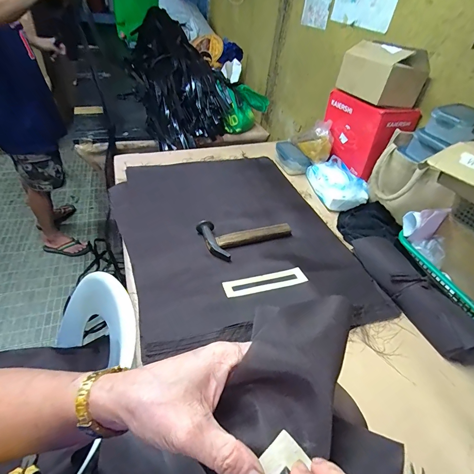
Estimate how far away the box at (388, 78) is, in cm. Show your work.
Edge pixels: (338, 74), (429, 74)
True size parallel to the image plane ≈ 24.7 cm
Size in pixels = 429 - 338 = 91 px
Focal length ≈ 300 px
Depth = focal length × true size / size in pixels = 300 × 24.7 / 91 = 81.4 cm
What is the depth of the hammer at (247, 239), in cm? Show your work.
Edge pixels: (196, 230), (291, 234)
True size parallel to the image plane ≈ 21.8 cm
Size in pixels = √((291 - 196)² + (234 - 230)²) = 95 px
Depth = focal length × true size / size in pixels = 300 × 21.8 / 95 = 68.8 cm
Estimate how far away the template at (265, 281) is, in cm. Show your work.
Edge pixels: (224, 291), (305, 274)
True size parallel to the image plane ≈ 15.7 cm
Size in pixels = √((305 - 224)² + (291 - 274)²) = 83 px
Depth = focal length × true size / size in pixels = 300 × 15.7 / 83 = 56.7 cm
